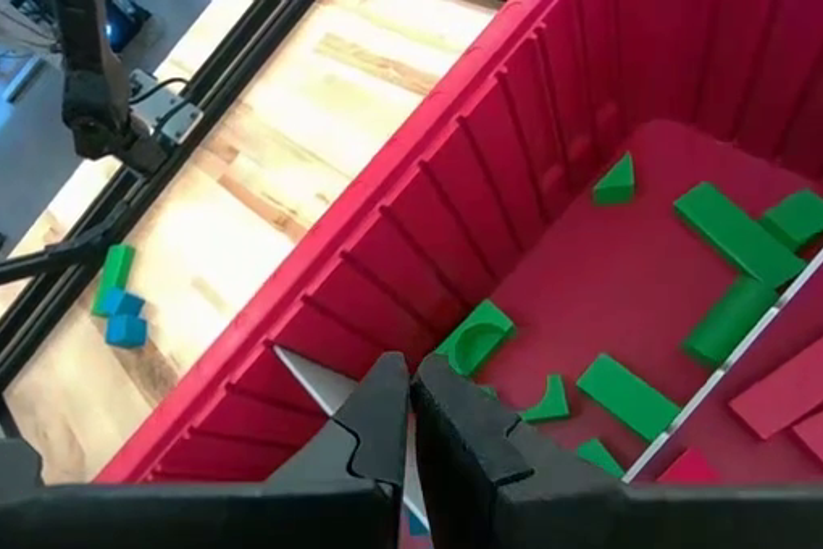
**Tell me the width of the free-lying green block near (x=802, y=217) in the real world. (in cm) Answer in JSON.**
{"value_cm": 3.7}

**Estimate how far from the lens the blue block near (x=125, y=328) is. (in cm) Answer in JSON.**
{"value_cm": 57.6}

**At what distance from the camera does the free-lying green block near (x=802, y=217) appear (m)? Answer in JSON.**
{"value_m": 0.344}

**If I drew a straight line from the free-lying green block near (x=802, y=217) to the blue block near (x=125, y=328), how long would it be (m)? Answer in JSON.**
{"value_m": 0.610}

